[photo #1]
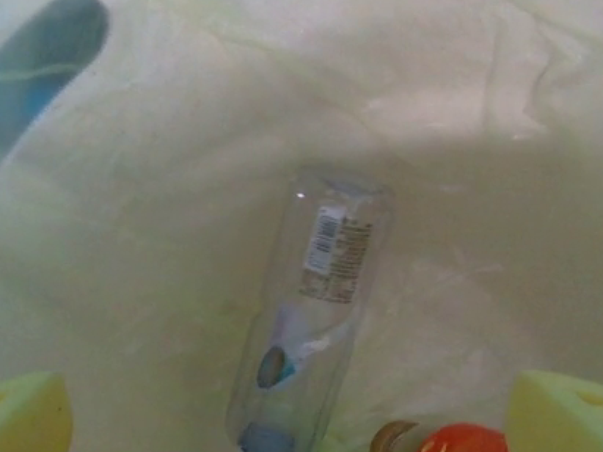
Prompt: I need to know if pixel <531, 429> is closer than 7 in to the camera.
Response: yes

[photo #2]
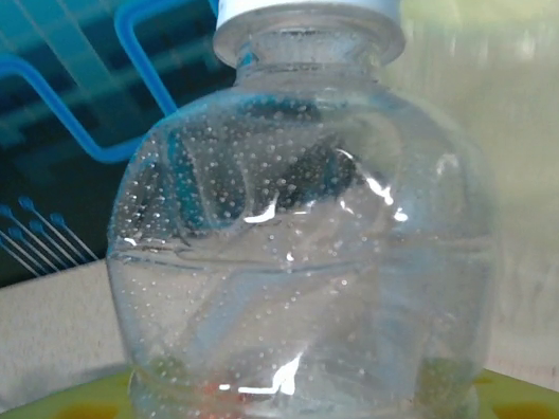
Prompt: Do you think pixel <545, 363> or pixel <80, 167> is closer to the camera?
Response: pixel <545, 363>

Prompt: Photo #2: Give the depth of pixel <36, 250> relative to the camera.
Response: 24.9 in

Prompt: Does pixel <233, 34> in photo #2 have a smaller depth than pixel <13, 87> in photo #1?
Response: yes

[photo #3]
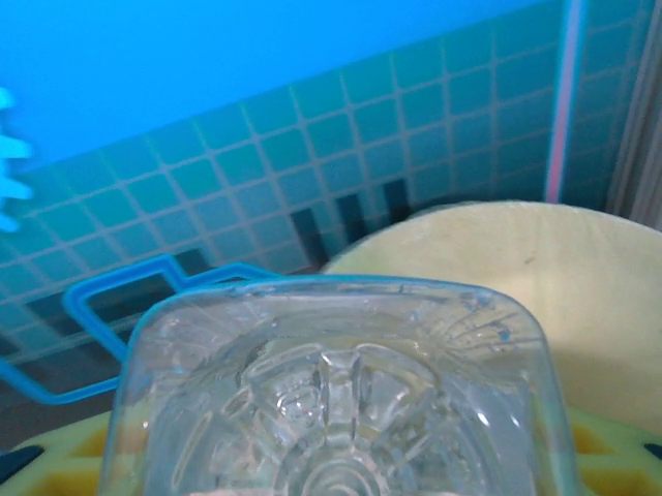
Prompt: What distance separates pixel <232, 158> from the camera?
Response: 12.4 in

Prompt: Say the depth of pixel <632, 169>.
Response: 14.2 in

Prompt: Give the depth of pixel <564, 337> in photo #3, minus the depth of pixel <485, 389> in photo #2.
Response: 10.1 in

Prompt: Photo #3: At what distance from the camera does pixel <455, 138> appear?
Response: 13.2 in

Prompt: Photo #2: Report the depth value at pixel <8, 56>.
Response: 17.4 in

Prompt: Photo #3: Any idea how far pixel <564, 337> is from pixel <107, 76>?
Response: 15.4 in

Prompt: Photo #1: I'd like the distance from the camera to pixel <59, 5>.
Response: 6.1 in

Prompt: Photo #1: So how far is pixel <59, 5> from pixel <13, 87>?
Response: 1.0 in

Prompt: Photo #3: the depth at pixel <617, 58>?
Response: 12.2 in

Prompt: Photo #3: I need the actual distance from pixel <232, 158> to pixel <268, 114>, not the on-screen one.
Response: 1.8 in

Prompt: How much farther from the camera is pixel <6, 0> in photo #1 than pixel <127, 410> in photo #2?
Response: 3.1 in

